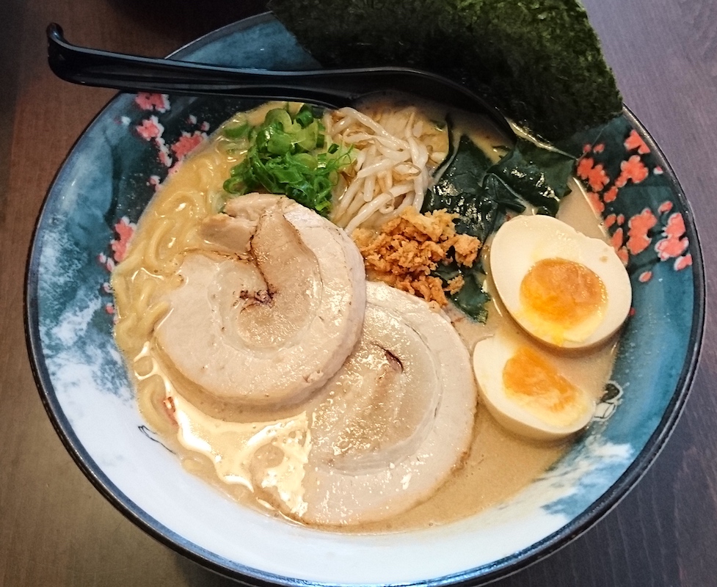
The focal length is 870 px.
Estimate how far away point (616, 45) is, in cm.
33.7
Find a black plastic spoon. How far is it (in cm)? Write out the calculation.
Position in the image: (252, 78)
Opposite edges: (51, 63), (509, 125)
Size in pixels = √((509 − 51)² + (125 − 63)²) = 462 px
Real size ≈ 15.1 cm
Distance = focal length × real size ÷ size in pixels = 870 × 15.1 ÷ 462 = 28.4 cm
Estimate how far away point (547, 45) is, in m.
0.271
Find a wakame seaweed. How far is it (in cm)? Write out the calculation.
Position in the image: (493, 201)
Opposite edges: (443, 283), (531, 142)
Size in pixels = √((531 − 443)² + (283 − 142)²) = 166 px
Real size ≈ 5.7 cm
Distance = focal length × real size ÷ size in pixels = 870 × 5.7 ÷ 166 = 29.9 cm
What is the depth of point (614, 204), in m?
0.290
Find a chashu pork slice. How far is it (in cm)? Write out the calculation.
Position in the image: (390, 416)
Opposite edges: (346, 524), (432, 310)
Size in pixels = √((432 − 346)² + (524 − 310)²) = 231 px
Real size ≈ 7.1 cm
Distance = focal length × real size ÷ size in pixels = 870 × 7.1 ÷ 231 = 26.7 cm
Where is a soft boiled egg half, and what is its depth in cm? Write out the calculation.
Position in the image: (558, 282)
Opposite edges: (497, 233), (619, 327)
Size in pixels = √((619 − 497)² + (327 − 233)²) = 154 px
Real size ≈ 4.9 cm
Distance = focal length × real size ÷ size in pixels = 870 × 4.9 ÷ 154 = 27.7 cm
